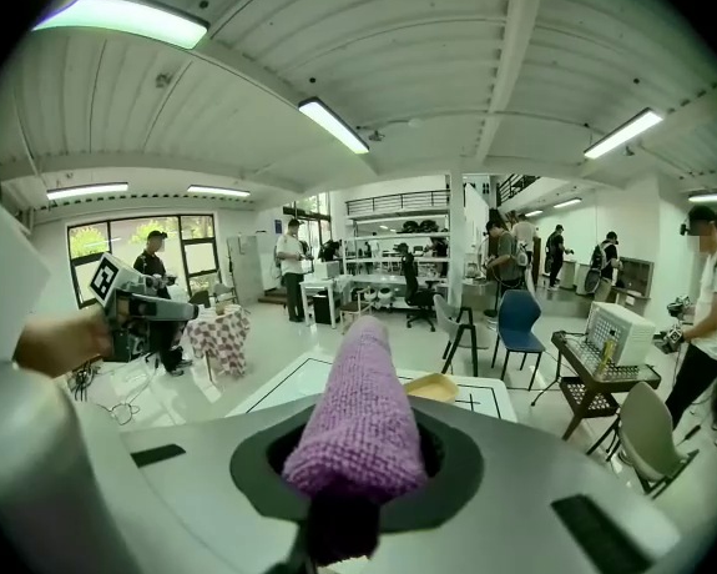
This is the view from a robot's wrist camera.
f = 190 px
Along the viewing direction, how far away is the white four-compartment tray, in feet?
The camera can't see the white four-compartment tray from here.

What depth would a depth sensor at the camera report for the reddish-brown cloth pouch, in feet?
I don't see the reddish-brown cloth pouch anywhere in the frame.

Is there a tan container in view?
yep

